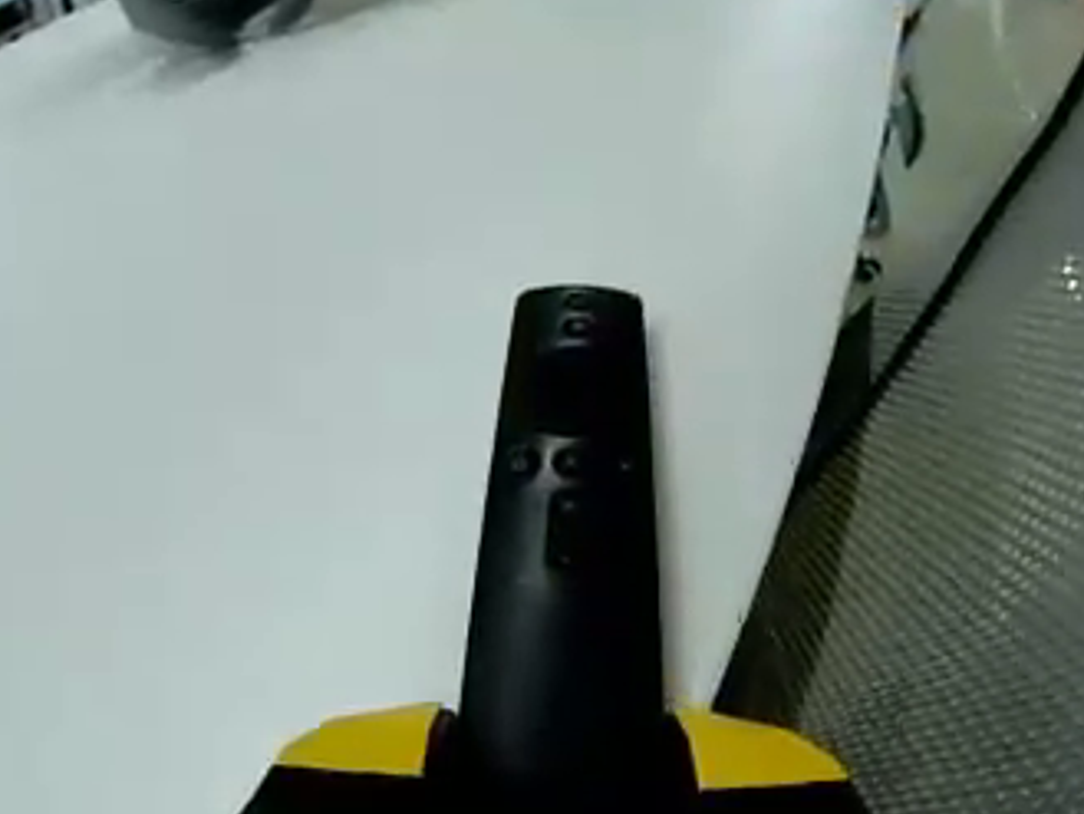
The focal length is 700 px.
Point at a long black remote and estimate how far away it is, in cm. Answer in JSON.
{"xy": [555, 736], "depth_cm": 9.9}
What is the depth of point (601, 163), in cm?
28.4
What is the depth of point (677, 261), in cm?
23.2
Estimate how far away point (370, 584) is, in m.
0.144
